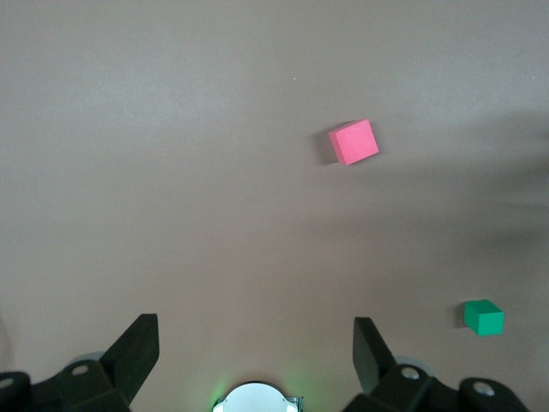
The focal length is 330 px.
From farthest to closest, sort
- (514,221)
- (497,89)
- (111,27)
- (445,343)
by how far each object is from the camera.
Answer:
(445,343), (514,221), (497,89), (111,27)

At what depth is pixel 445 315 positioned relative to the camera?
707 mm

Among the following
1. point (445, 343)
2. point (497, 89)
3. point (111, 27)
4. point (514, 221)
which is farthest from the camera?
point (445, 343)

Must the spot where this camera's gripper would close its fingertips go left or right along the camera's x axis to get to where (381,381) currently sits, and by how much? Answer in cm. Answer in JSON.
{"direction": "right", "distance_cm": 4.3}

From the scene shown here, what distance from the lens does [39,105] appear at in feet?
1.932

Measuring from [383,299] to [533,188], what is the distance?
367 mm

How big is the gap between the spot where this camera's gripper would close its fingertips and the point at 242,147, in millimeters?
487

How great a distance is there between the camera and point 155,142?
609 millimetres

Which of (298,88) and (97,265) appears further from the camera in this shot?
(97,265)

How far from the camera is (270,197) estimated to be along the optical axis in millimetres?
639

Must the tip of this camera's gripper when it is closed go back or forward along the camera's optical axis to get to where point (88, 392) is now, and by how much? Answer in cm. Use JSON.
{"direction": "back", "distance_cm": 7.4}

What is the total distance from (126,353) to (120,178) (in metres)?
0.569

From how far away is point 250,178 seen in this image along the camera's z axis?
0.629 metres

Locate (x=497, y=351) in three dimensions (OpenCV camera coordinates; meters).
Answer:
(0.491, 0.315, 0.732)

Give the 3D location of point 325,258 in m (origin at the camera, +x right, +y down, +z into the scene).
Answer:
(0.097, 0.099, 0.671)

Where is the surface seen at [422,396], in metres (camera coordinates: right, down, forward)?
(0.042, 0.054, 0.095)

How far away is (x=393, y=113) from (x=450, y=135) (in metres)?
0.119

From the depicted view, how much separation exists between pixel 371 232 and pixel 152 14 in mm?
558

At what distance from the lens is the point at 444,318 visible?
709mm

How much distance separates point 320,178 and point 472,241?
340 millimetres

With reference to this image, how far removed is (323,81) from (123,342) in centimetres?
56.2

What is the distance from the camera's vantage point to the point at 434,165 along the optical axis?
63.2cm

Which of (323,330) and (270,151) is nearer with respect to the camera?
(270,151)

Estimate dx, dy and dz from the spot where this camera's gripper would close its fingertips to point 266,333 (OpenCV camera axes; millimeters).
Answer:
(-13, 201, 543)

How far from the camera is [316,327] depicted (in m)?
0.706

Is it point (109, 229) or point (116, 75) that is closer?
point (116, 75)

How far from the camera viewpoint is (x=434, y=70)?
1.941 ft
